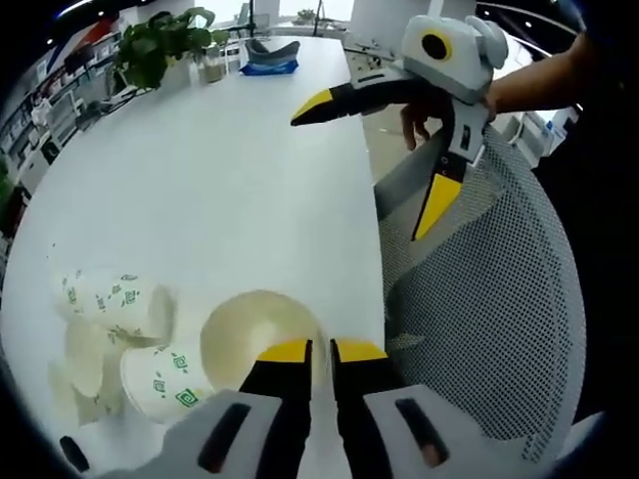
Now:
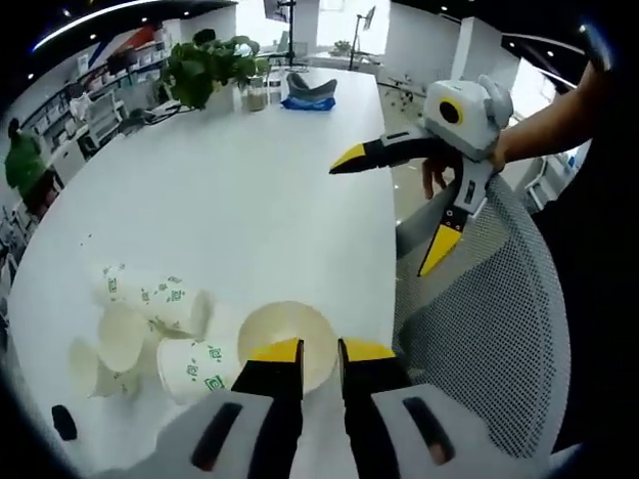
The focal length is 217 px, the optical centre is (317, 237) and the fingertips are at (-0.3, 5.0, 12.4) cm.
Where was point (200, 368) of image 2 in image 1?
[166, 382]
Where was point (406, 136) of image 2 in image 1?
[381, 78]
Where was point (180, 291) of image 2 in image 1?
[134, 291]
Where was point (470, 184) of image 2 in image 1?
[465, 129]
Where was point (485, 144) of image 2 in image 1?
[478, 85]
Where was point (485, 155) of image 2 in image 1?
[478, 97]
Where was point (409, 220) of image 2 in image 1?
[387, 177]
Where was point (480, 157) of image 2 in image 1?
[473, 99]
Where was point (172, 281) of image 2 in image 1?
[125, 280]
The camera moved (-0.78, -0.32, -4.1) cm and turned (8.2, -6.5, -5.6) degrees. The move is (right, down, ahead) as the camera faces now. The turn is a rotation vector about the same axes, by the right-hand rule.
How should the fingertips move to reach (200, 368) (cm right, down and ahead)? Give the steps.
Match in image 1: (166, 382)
Lens distortion: too large to triangulate
Estimated depth: about 13.8 cm
Right of the camera: about -9.9 cm
Down from the camera: about 11.0 cm
Offset = (right, down, depth) - fingertips = (-9.9, 11.0, 13.8) - (-0.3, 5.0, 12.4) = (-9.6, 6.0, 1.4) cm
Would the fingertips close on that exact spot? no
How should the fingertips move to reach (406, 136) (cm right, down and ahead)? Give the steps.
Match in image 1: (381, 78)
Lens distortion: too large to triangulate
Estimated depth: about 21.0 cm
Right of the camera: about 9.9 cm
Down from the camera: about -11.2 cm
Offset = (right, down, depth) - fingertips = (9.9, -11.2, 21.0) - (-0.3, 5.0, 12.4) = (10.2, -16.2, 8.6) cm
Would the fingertips close on that exact spot? no
